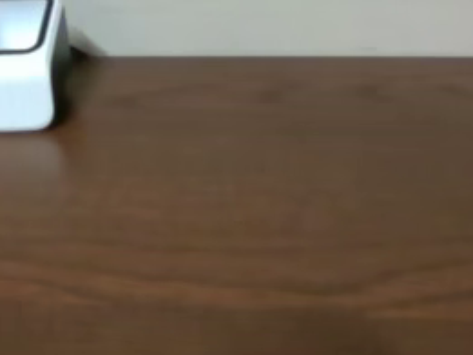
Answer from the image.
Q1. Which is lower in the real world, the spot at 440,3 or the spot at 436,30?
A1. The spot at 436,30

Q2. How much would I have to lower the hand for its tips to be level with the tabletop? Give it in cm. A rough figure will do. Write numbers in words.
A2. Seventeen centimetres

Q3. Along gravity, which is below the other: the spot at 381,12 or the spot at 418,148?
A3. The spot at 418,148

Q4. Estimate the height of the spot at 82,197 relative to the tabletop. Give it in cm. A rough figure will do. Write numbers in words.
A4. Zero centimetres

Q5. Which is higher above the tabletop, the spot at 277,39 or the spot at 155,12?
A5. The spot at 155,12

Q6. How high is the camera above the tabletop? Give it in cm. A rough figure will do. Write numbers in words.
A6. Twenty-five centimetres

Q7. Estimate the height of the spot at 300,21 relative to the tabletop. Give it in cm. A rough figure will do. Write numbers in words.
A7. Four centimetres

